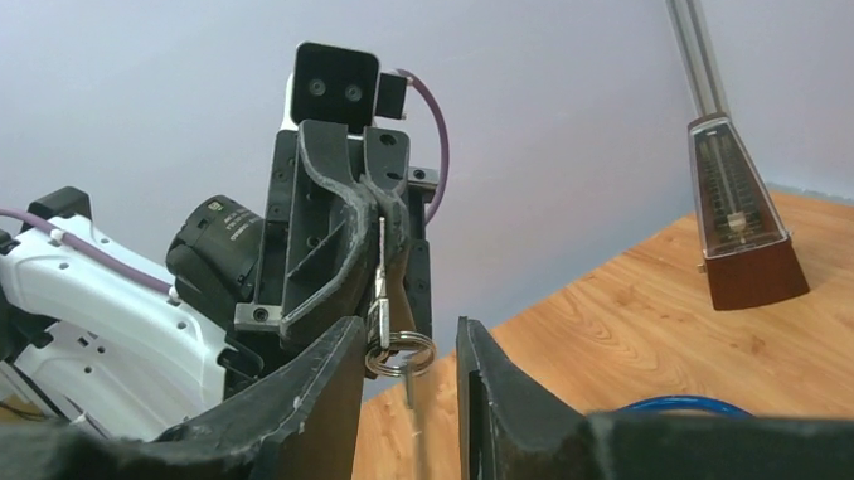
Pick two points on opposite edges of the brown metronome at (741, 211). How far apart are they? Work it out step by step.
Actual span ≈ 20.6 cm
Endpoints: (719, 113), (762, 304)
Span in pixels = √((762 − 719)² + (304 − 113)²) = 196 px
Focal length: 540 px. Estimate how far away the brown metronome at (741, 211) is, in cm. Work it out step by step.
Depth = focal length × actual span / span in pixels = 540 × 20.6 / 196 = 56.8 cm
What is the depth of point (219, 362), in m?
0.332
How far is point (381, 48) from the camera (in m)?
0.699
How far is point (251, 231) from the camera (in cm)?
29.9
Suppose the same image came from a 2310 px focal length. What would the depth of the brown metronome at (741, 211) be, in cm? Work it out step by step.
Depth = focal length × actual span / span in pixels = 2310 × 20.6 / 196 = 242.8 cm
